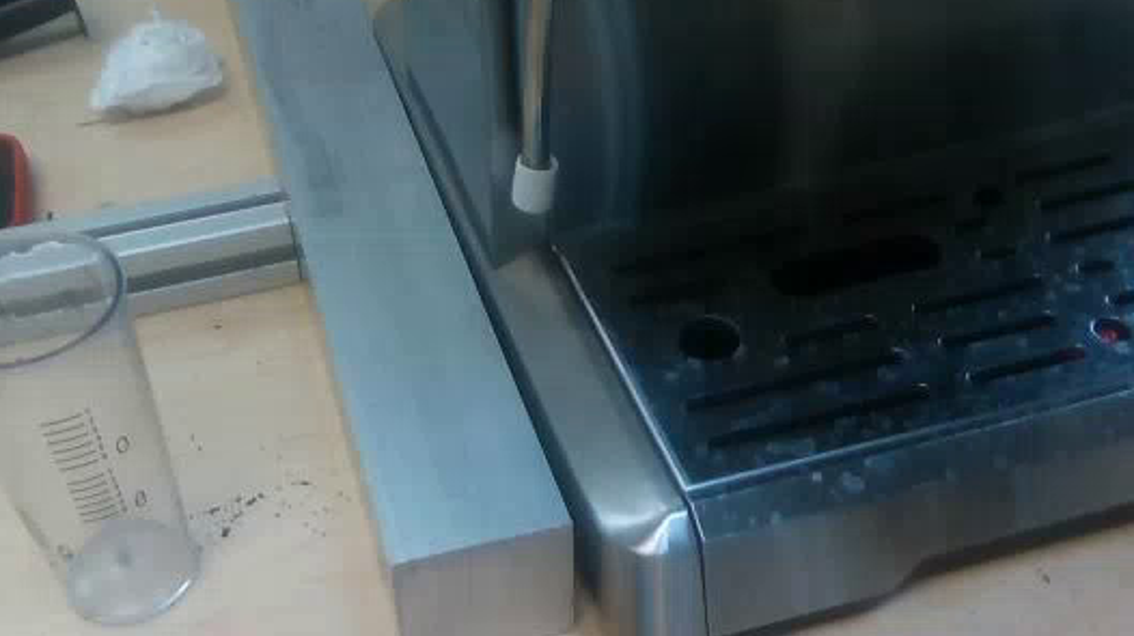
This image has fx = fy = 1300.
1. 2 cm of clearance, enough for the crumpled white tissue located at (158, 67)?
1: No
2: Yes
1
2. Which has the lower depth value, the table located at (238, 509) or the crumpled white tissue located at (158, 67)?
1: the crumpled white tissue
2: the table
2
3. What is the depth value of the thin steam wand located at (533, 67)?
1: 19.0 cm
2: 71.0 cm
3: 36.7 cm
3
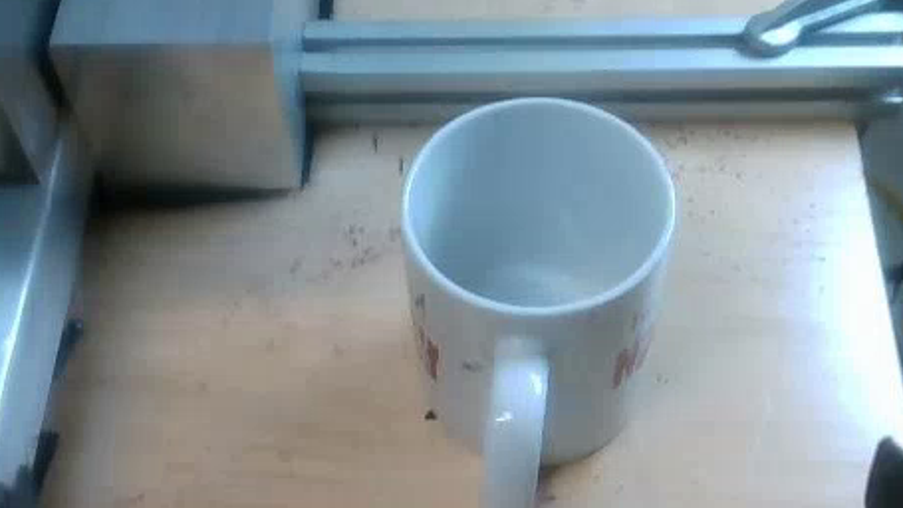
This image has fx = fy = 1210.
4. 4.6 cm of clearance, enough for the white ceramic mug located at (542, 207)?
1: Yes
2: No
2
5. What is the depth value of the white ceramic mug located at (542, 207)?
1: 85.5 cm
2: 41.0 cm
2
